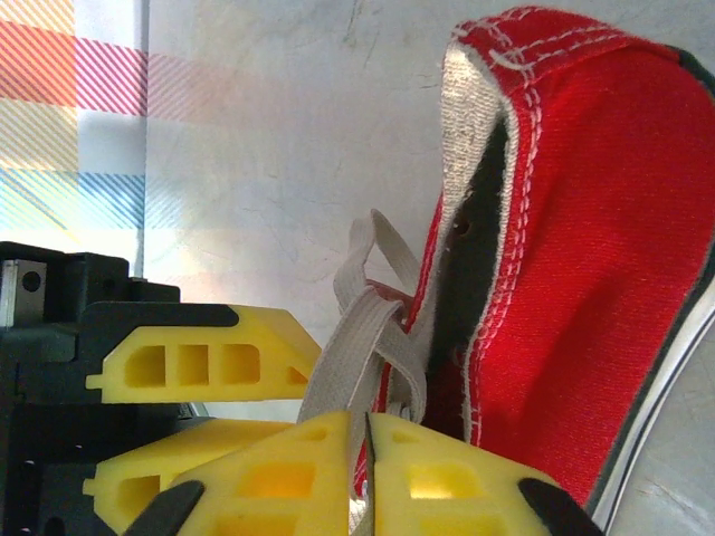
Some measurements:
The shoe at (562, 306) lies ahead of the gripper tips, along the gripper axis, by 0.016 meters.
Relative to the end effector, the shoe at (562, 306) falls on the right.
